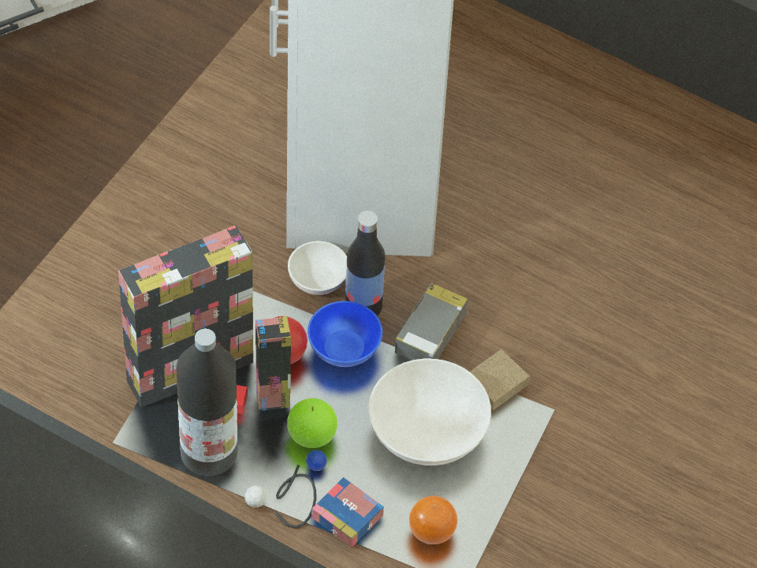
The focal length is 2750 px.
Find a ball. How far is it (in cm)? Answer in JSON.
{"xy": [316, 460], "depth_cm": 420.2}
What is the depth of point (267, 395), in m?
4.25
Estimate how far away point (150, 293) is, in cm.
405.3
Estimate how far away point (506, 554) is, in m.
4.15
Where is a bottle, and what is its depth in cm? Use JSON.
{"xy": [207, 405], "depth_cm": 405.5}
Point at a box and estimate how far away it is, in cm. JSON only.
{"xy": [273, 363], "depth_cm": 418.4}
